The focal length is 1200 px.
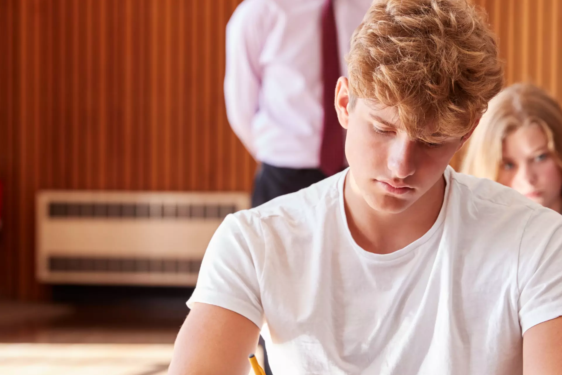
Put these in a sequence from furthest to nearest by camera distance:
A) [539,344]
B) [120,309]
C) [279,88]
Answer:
[120,309]
[279,88]
[539,344]

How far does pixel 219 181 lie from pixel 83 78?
1.28 meters

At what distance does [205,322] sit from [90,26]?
731 centimetres

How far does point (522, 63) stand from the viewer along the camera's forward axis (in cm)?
830

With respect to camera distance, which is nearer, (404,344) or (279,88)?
(404,344)

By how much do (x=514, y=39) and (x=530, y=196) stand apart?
5695 millimetres

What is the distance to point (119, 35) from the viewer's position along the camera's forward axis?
873 cm

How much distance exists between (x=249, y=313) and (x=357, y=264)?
0.57 ft

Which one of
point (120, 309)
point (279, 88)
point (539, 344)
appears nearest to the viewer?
point (539, 344)

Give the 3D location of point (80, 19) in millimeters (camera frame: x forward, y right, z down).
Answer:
(8779, -1469, -1227)

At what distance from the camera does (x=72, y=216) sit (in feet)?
28.4

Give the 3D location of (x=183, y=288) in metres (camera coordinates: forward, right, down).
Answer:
(8.58, -0.70, 0.73)

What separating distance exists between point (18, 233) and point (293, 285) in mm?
7352

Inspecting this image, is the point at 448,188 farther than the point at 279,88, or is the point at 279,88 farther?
the point at 279,88

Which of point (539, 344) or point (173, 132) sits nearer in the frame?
point (539, 344)

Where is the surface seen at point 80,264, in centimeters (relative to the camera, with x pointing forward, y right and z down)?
(862, -145, 56)

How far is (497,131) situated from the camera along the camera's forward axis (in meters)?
2.86

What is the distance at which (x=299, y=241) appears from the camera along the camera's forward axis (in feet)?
5.80

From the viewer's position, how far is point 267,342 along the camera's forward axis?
1761 mm

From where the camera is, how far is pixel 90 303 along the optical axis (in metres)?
8.75

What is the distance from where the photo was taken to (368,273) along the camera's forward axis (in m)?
1.73

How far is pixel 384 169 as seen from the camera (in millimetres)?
1713

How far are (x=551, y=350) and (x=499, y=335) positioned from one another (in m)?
0.09
